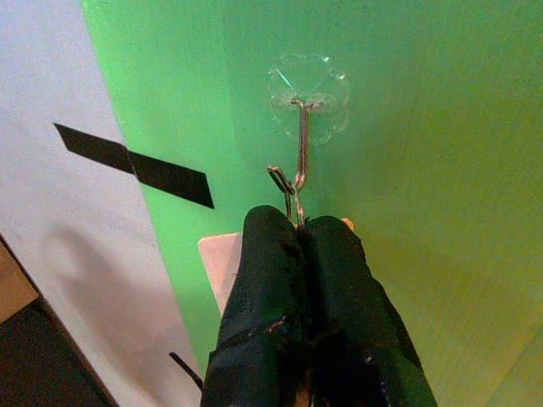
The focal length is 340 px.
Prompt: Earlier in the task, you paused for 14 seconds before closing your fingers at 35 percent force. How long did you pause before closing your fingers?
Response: You paused for 14 seconds.

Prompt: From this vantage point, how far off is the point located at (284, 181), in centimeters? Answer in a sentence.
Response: I'd say 10.2 cm.

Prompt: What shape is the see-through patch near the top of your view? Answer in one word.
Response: Round

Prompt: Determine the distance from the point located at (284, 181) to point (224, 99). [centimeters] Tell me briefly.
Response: About 3.4 cm.

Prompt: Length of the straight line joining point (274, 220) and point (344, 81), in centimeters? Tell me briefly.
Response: ~4.0 cm

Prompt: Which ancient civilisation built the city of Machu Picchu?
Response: The Inca

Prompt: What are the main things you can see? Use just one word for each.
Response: Hook, strip, gripper

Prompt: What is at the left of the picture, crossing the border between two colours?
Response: A black strip

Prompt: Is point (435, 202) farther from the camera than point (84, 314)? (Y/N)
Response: N

